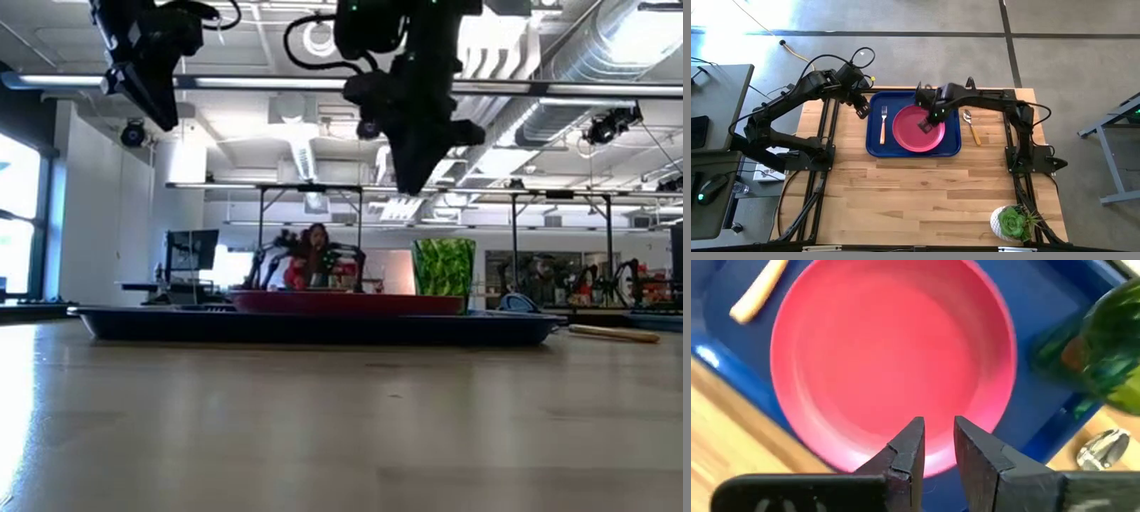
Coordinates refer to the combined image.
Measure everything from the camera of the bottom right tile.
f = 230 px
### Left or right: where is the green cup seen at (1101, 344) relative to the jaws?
right

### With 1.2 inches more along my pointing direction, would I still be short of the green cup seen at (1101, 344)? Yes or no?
Yes

